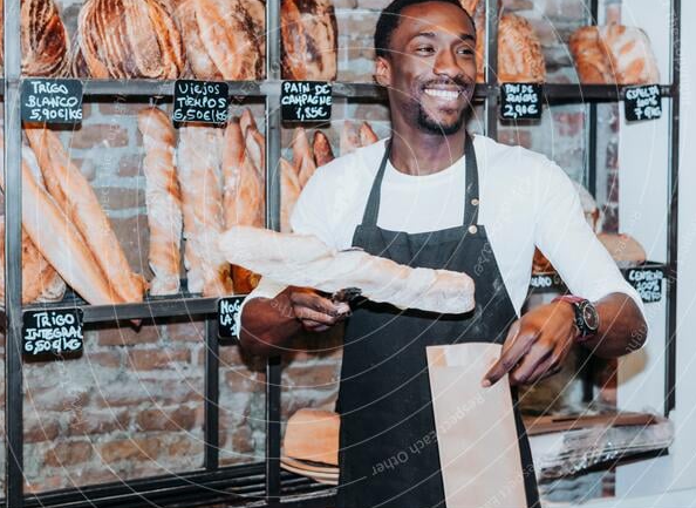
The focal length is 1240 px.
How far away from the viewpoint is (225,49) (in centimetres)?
229

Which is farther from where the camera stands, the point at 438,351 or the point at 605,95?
the point at 605,95

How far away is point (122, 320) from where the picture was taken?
99.3 inches

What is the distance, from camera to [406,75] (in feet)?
7.24

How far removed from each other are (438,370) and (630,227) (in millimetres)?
962

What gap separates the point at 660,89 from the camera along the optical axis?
271 centimetres

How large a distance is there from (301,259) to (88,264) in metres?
0.48

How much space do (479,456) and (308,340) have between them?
2.30 feet

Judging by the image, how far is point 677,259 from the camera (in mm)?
2780

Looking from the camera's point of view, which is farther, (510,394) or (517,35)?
(517,35)

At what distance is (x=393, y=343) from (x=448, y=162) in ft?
1.11

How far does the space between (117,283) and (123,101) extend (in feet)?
1.39

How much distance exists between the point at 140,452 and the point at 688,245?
1290mm

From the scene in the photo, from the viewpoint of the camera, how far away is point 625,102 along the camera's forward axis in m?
2.72

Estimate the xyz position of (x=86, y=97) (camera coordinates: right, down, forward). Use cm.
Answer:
(-51, -30, 242)

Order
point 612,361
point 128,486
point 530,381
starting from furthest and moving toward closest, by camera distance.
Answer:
point 612,361 > point 128,486 > point 530,381

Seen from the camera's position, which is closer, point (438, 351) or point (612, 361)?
point (438, 351)

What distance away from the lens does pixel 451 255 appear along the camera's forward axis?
2.16 m

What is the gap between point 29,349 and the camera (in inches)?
83.7

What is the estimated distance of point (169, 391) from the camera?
2607 mm

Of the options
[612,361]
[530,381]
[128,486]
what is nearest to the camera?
[530,381]

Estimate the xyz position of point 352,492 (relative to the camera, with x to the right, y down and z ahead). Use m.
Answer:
(0.01, 0.42, 2.23)

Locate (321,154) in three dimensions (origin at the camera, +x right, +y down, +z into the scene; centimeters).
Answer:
(-5, -20, 248)
